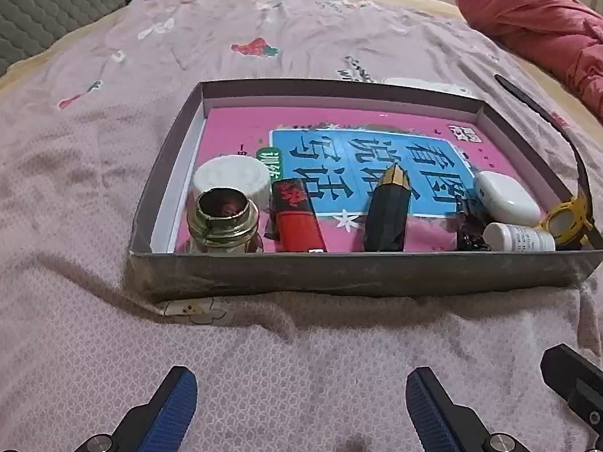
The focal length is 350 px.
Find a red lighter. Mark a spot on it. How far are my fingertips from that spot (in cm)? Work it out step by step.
Where the fingertips would meet: at (304, 371), depth ≈ 13.1 cm
Red lighter: at (296, 225), depth ≈ 19.7 cm
Forward = object depth - fingertip depth = 19.7 - 13.1 = 6.6 cm
Right of the fingertips ≈ -0.4 cm
Down from the fingertips ≈ -6.5 cm
Straight-line distance = √(forward² + right² + down²) = √(6.6² + (-0.4)² + (-6.5)²) = 9.3 cm
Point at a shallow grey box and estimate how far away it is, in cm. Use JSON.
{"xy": [357, 276], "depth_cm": 17.3}
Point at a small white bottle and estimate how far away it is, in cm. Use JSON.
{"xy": [520, 237], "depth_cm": 18.1}
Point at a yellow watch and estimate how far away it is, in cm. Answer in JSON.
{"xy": [568, 219], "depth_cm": 19.5}
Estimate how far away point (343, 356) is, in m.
0.17
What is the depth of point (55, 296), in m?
0.16
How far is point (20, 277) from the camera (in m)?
0.16
